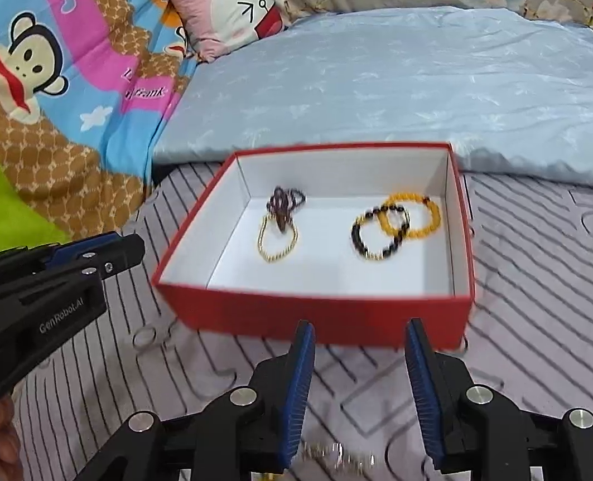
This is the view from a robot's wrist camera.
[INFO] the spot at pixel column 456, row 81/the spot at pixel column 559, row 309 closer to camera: the spot at pixel column 559, row 309
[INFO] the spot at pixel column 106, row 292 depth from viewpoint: 35.0 cm
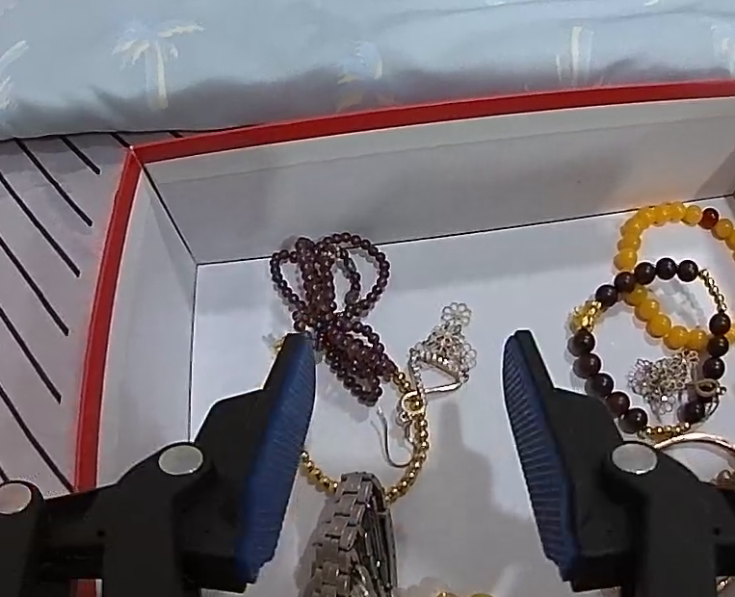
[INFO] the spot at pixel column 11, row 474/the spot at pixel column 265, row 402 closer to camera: the spot at pixel column 265, row 402
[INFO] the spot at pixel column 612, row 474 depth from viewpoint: 7.7 cm
